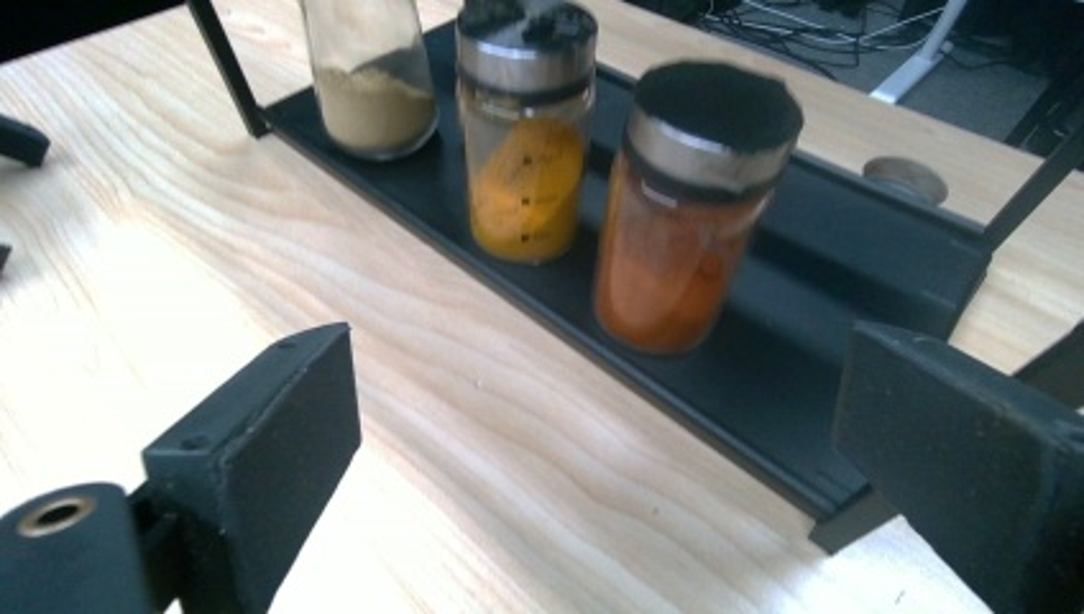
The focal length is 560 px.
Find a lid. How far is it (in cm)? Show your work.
Pixel: (525, 39)
Endpoints: (458, 49), (594, 49)
Apparent size = 594 − 458 = 136 px
Actual size ≈ 4.9 cm
Distance = focal length × actual size / apparent size = 560 × 4.9 / 136 = 20.2 cm
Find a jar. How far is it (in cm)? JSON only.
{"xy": [712, 126], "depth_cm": 16.1}
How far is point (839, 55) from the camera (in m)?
2.083
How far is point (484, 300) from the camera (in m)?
0.269
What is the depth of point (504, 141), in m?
0.220
